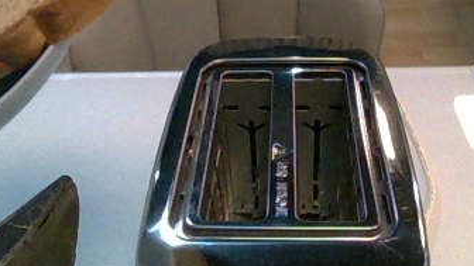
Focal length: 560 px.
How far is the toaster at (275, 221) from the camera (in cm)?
29.8
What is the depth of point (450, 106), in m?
0.688
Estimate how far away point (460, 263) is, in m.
0.498
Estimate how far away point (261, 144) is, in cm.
44.9
